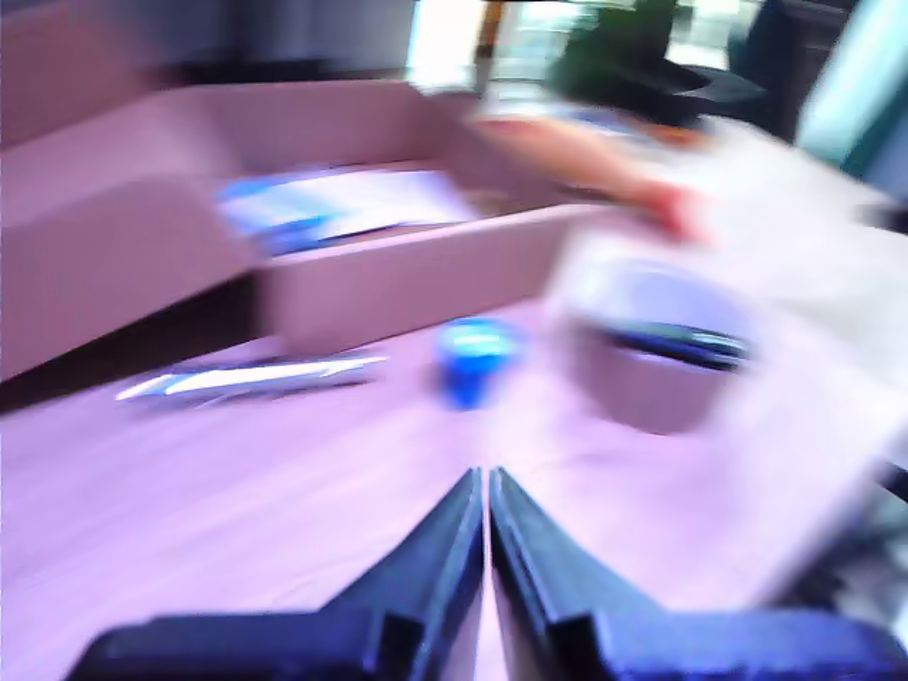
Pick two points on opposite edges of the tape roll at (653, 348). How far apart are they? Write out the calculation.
Actual size ≈ 7.6 cm
Edge pixels: (603, 328), (747, 357)
Size in pixels = √((747 − 603)² + (357 − 328)²) = 147 px
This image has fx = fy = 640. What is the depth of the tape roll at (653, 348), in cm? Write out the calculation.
Distance = focal length × actual size ÷ size in pixels = 640 × 7.6 ÷ 147 = 33.1 cm
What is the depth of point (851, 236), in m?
0.604
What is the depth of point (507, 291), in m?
0.405
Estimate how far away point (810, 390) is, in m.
0.412
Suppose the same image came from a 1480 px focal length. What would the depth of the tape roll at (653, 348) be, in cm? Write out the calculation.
Distance = focal length × actual size ÷ size in pixels = 1480 × 7.6 ÷ 147 = 76.5 cm
